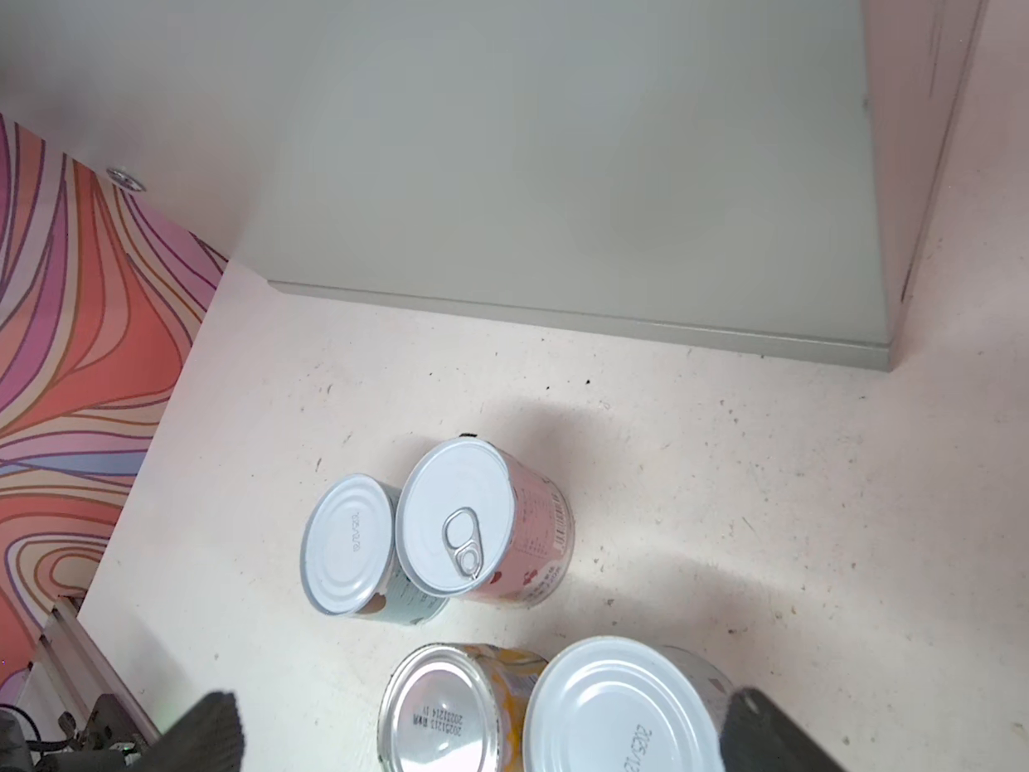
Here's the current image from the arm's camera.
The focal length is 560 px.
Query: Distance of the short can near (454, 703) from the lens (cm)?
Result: 22.9 centimetres.
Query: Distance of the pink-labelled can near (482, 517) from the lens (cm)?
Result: 27.0 centimetres.
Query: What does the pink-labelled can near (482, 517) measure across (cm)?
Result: 9.3 centimetres.
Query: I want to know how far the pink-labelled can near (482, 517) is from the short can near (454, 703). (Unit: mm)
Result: 77 millimetres.
